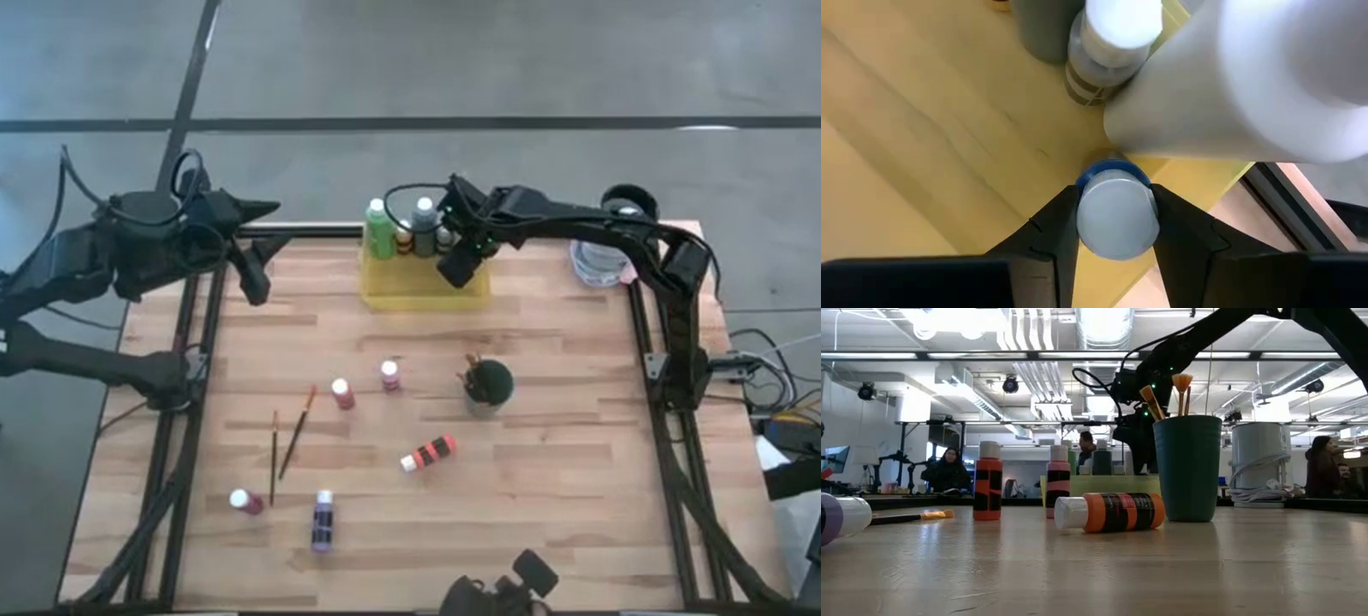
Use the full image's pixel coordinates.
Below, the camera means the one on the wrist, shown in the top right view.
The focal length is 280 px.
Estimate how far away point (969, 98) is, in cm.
17.3
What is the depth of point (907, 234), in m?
0.17
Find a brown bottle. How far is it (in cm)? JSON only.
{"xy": [1107, 51], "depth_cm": 9.3}
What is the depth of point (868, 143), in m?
0.17
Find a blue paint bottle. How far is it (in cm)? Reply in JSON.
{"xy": [1115, 210], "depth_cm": 8.8}
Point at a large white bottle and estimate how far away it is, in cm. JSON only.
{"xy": [1248, 86], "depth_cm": 5.2}
